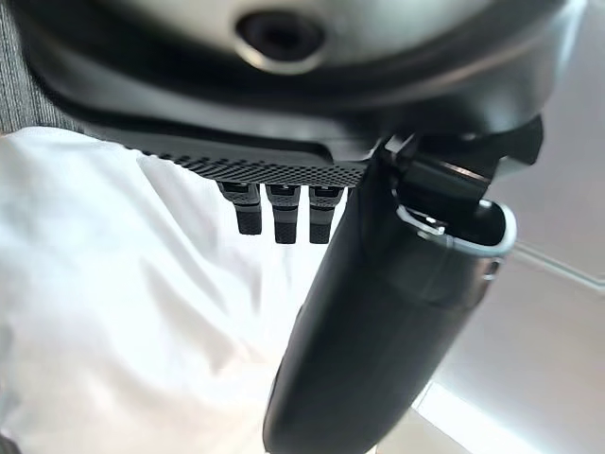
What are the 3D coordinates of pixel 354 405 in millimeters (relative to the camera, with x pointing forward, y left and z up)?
(71, -9, -42)

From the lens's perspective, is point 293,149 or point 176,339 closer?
point 293,149

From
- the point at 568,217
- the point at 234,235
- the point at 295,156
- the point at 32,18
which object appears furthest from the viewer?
the point at 568,217

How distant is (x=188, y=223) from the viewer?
11.23 inches

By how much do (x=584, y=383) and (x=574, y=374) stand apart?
33 millimetres

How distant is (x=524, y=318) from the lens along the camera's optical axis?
94.9 cm

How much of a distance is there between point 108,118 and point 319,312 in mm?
58

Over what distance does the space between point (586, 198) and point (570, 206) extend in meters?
0.04

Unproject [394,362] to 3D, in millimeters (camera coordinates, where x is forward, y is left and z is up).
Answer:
(65, -18, -28)

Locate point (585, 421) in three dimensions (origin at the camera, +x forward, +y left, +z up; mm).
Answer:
(856, -822, -558)

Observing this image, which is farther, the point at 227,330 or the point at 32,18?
the point at 227,330

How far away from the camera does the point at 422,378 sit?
6.9cm

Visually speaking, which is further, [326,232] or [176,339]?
[176,339]

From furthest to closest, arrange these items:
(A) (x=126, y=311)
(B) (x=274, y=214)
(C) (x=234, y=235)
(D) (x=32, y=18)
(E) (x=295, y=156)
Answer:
(C) (x=234, y=235) > (A) (x=126, y=311) > (B) (x=274, y=214) > (E) (x=295, y=156) > (D) (x=32, y=18)

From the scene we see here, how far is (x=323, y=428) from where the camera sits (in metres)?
0.08

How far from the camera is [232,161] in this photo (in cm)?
7.1

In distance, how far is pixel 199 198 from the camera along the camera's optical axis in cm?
30.7

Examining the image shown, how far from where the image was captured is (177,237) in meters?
0.27

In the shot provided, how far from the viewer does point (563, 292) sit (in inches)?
33.78

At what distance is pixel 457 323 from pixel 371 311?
1.8cm

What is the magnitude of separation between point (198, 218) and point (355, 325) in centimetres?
26.7

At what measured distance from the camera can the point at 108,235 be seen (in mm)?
239

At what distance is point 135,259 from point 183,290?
0.153 feet
